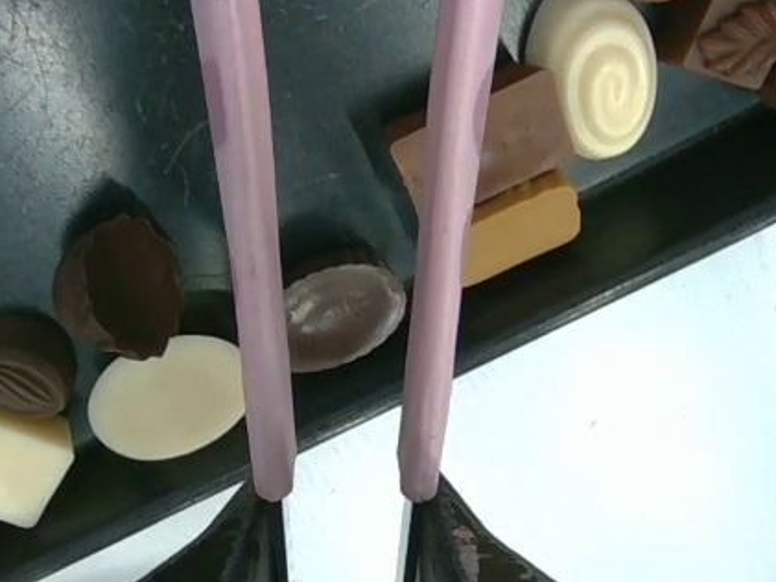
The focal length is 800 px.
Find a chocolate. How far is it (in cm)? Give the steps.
Position in the image: (115, 277)
Edges: (106, 348), (134, 219)
Span in pixels = sqrt((134 - 106)^2 + (348 - 219)^2) = 132 px
Physical span ≈ 2.8 cm
Depth = focal length * physical span / span in pixels = 800 * 2.8 / 132 = 17.0 cm
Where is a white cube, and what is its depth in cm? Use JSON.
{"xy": [6, 455], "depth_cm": 18.4}
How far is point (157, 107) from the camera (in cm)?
16.3
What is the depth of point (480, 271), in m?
0.182
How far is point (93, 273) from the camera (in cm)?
15.8
